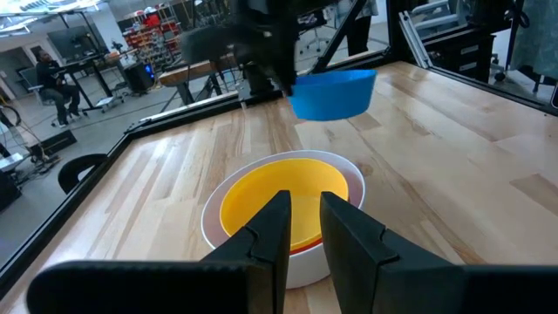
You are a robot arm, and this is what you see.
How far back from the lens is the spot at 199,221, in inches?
14.2 inches

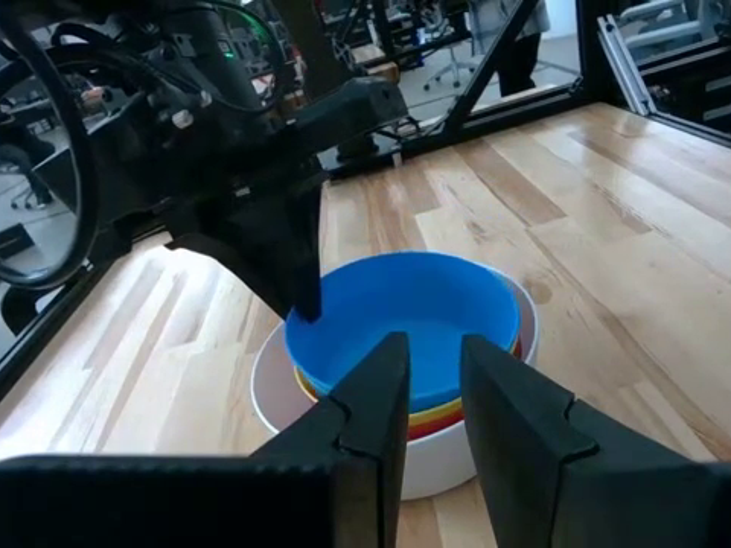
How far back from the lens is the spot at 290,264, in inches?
10.1 inches

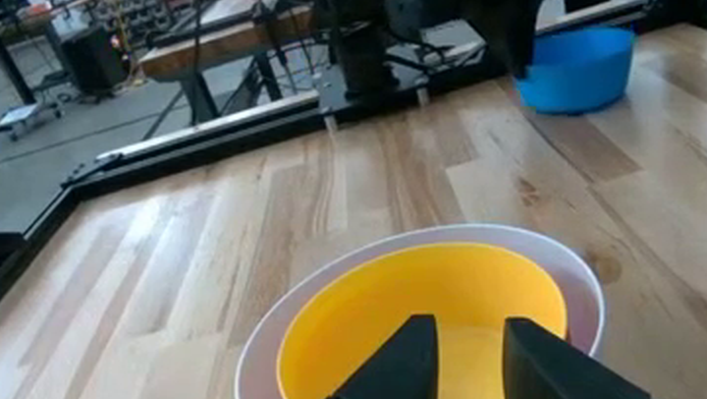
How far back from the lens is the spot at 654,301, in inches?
12.2 inches

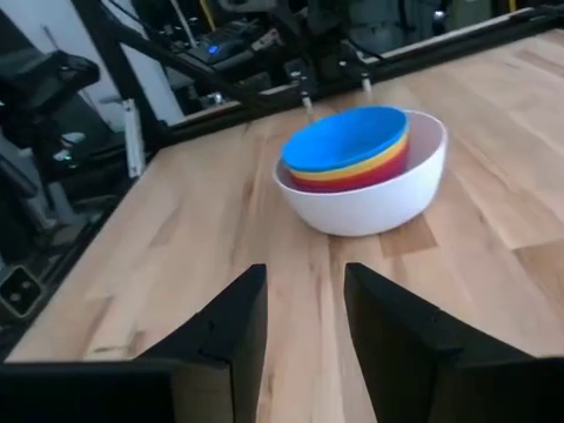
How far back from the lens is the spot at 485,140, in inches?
16.3 inches

